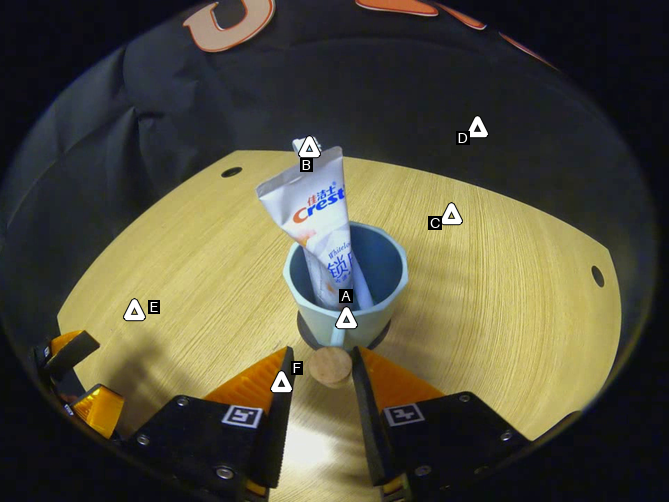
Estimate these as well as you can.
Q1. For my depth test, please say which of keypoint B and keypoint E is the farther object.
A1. keypoint E

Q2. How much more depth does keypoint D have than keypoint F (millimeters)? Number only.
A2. 188

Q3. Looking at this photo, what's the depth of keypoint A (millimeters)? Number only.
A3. 131

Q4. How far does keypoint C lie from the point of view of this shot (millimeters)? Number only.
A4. 321

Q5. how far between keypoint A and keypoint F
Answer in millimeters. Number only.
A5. 59

